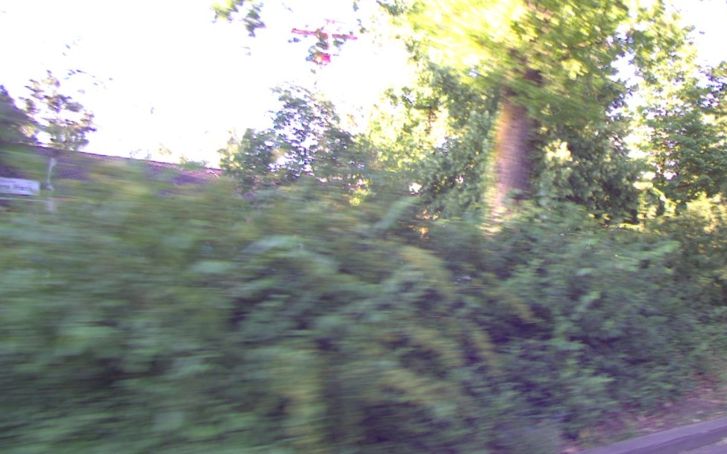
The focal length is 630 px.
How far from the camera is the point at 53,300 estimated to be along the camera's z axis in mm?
3271

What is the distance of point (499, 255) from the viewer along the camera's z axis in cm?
661

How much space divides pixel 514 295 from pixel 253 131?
2282 centimetres

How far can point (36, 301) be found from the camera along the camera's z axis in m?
3.38

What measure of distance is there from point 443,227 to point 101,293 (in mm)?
3031

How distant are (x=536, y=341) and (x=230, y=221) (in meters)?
2.48

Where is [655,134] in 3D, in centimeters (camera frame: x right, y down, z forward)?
(1376, -420, 2909)

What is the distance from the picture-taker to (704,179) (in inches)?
1148

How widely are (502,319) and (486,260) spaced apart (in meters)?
0.51

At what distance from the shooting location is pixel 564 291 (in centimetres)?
560

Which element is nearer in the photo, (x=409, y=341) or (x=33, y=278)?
(x=33, y=278)

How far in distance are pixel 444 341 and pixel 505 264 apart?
2.10 metres

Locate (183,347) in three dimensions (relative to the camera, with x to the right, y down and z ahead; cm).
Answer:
(-100, 65, 359)

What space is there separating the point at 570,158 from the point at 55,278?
1948 cm

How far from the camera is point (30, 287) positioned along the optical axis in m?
3.45

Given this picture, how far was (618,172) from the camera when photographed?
21.9 meters

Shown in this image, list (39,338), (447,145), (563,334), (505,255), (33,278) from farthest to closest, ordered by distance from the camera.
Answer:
(447,145) → (505,255) → (563,334) → (39,338) → (33,278)

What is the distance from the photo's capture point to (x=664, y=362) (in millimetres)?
6163

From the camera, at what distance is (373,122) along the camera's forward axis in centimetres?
547

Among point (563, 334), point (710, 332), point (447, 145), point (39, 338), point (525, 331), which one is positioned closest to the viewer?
point (39, 338)

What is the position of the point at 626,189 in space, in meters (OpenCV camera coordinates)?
(9.10, -1.24, 21.36)

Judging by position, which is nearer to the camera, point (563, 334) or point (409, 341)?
point (409, 341)

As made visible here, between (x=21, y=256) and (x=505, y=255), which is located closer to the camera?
(x=21, y=256)
